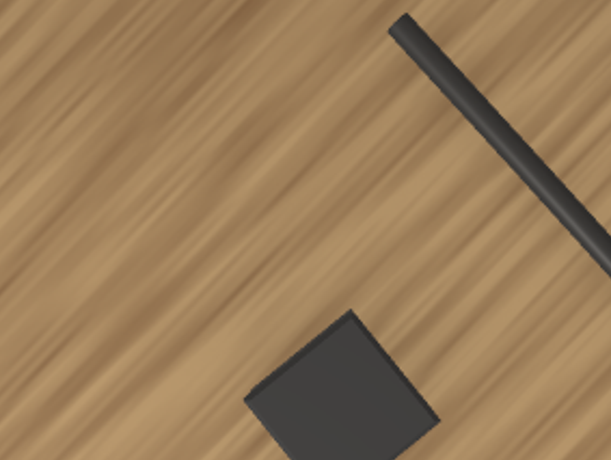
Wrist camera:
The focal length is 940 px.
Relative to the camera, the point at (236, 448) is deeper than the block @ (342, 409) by 3.1 cm.
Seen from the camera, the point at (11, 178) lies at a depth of 23.7 cm.
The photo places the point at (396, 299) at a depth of 23.2 cm.
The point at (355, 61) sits 23.6 cm from the camera.
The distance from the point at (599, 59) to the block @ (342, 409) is 10.9 cm.
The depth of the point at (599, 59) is 23.4 cm.
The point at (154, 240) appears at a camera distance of 23.5 cm.
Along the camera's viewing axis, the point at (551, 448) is 22.8 cm out.
